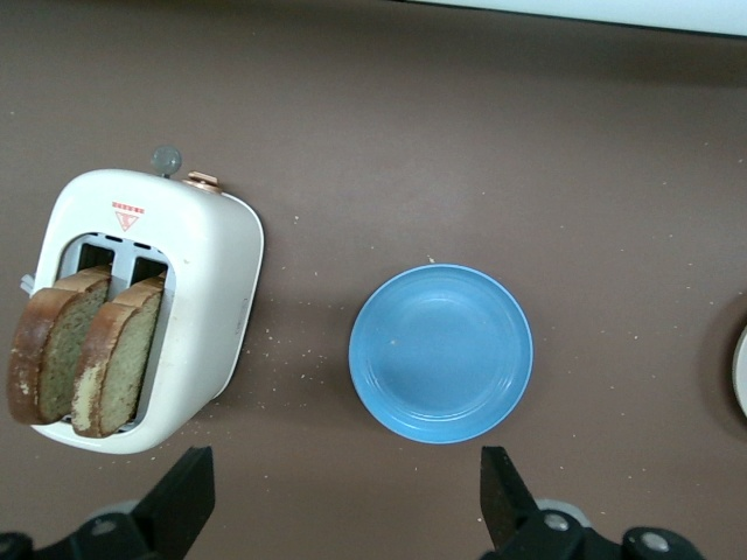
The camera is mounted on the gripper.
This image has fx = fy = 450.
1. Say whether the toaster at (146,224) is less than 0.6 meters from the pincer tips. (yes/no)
yes
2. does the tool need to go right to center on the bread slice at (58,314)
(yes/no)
no
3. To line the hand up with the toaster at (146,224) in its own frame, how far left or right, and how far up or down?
You'd move 161 millimeters left and 92 millimeters up.
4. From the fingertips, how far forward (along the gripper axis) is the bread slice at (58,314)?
That'd be 126 millimeters.
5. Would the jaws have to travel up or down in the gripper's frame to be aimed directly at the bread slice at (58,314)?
Shift up.
